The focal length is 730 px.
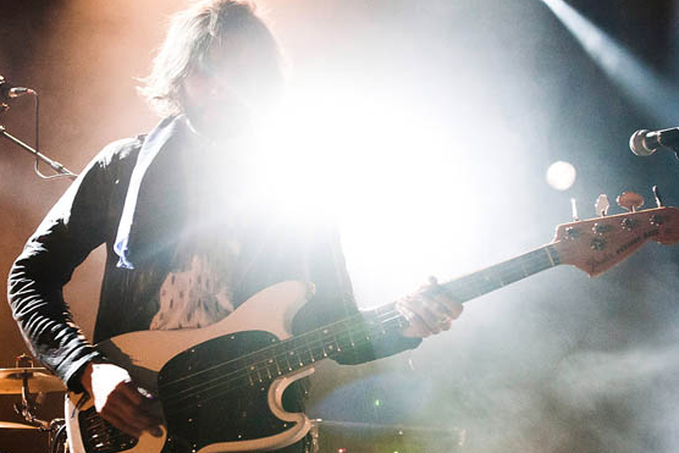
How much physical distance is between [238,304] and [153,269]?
0.74 feet

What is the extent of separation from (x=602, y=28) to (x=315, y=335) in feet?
14.1

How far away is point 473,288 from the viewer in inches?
87.6

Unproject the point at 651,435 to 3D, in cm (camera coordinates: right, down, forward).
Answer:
(211, 141, 475)

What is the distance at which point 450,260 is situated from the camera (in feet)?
16.7

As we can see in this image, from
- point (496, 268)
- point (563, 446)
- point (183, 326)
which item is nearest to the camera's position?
point (183, 326)

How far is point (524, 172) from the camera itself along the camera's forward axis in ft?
17.4

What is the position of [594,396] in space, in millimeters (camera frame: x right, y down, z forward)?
(1762, 1175, 4886)

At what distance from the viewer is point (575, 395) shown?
4.90m

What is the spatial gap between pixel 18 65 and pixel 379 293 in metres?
3.00

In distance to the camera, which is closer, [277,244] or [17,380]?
[277,244]

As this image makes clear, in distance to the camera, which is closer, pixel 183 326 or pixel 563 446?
pixel 183 326

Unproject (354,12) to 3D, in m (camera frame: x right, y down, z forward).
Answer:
(0.11, -1.54, 5.31)

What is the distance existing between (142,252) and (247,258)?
26 centimetres

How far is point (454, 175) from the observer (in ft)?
17.2

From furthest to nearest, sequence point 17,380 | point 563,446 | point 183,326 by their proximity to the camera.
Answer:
point 563,446 > point 17,380 > point 183,326

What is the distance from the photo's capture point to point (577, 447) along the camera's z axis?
15.7ft

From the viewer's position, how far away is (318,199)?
2.00m

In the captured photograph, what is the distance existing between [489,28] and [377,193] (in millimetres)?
1511

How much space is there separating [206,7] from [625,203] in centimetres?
148

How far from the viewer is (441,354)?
4.88m

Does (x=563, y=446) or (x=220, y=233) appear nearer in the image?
(x=220, y=233)

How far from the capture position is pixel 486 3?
210 inches
